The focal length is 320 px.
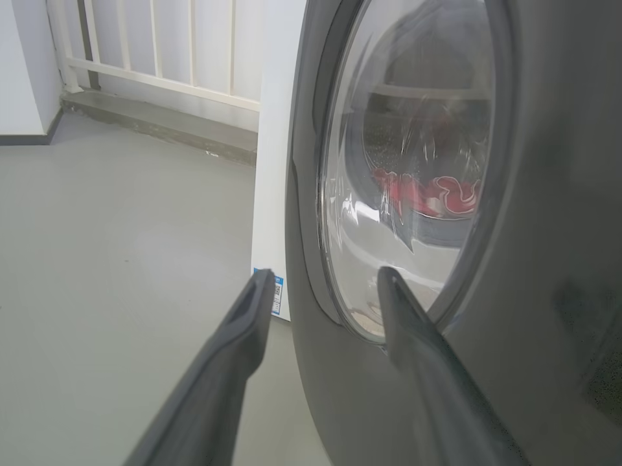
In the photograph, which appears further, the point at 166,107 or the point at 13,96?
the point at 166,107

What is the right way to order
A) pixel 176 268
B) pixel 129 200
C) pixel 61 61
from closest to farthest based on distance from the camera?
pixel 176 268 < pixel 129 200 < pixel 61 61

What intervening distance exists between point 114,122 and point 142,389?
1491 mm

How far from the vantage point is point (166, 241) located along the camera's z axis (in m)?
0.930

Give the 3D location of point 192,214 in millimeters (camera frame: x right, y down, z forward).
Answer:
(-392, -61, 1056)

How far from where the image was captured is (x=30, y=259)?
2.616 ft

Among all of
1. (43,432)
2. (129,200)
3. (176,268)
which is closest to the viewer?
(43,432)

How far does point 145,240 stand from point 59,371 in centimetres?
41.6

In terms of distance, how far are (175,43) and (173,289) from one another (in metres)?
1.100

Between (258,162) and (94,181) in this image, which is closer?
(258,162)

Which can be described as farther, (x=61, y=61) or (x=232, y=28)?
(x=61, y=61)

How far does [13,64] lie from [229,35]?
864 mm

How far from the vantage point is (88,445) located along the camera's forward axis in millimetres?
489

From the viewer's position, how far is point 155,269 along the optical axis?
0.831m

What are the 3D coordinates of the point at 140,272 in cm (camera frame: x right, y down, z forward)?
(-43.3, 9.9, 81.7)

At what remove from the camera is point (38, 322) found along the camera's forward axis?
25.67 inches

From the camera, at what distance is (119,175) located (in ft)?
4.034

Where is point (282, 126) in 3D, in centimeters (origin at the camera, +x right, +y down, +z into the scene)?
(-4.3, -16.0, 47.1)

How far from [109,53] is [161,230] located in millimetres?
1113

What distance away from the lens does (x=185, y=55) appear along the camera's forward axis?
1321 mm

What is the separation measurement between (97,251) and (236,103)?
0.820m

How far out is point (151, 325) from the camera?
0.691 m

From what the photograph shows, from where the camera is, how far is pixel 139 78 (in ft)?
4.799
